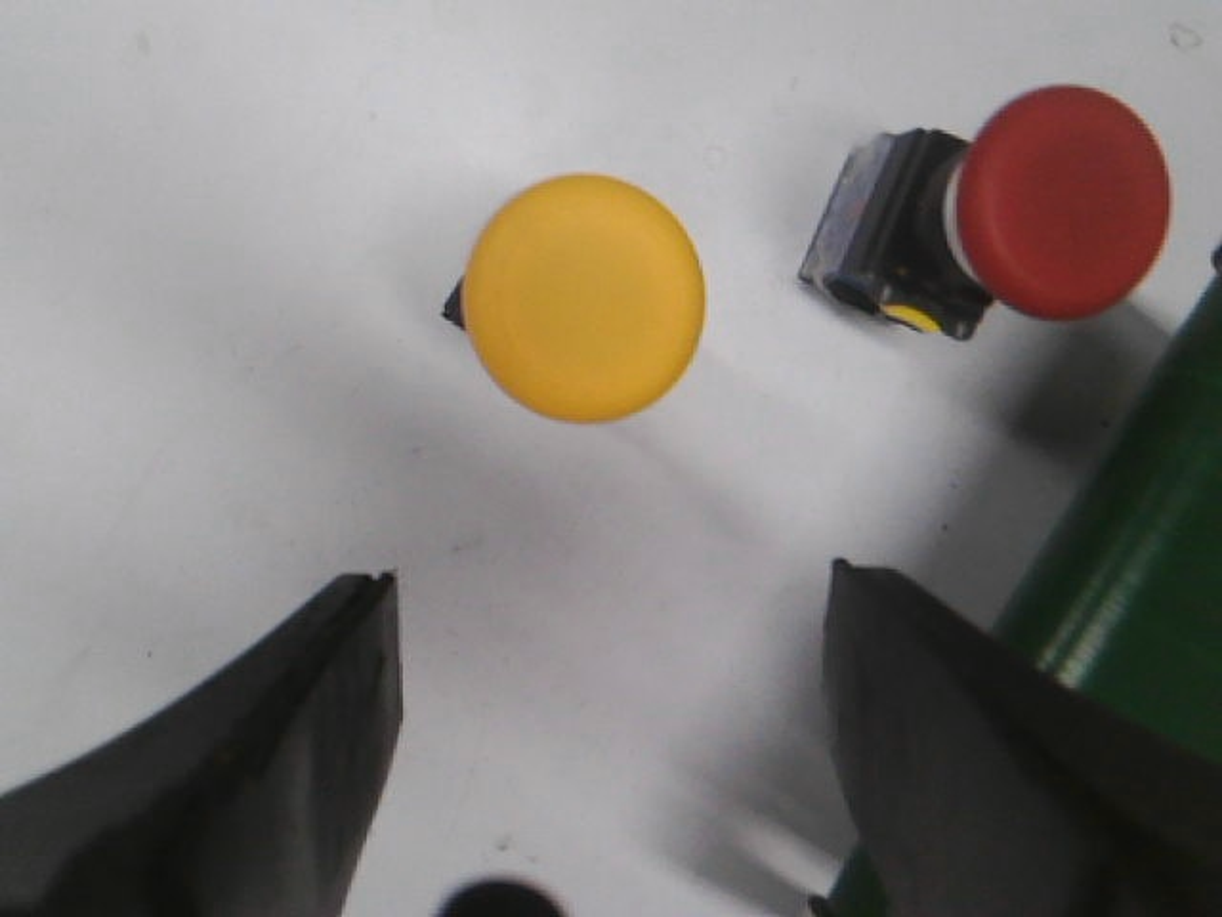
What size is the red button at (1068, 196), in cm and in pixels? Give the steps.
Actual size ~ 3.9 cm
Edges: (983, 282), (1142, 123)
Apparent size = sqrt((1142 - 983)**2 + (282 - 123)**2) = 225 px
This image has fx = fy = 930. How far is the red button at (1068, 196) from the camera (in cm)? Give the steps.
Distance = focal length * actual size / apparent size = 930 * 3.9 / 225 = 16.1 cm
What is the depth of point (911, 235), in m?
0.19
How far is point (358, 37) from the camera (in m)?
0.21
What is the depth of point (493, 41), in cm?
21.4
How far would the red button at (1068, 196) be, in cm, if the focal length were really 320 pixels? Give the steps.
Distance = focal length * actual size / apparent size = 320 * 3.9 / 225 = 5.5 cm
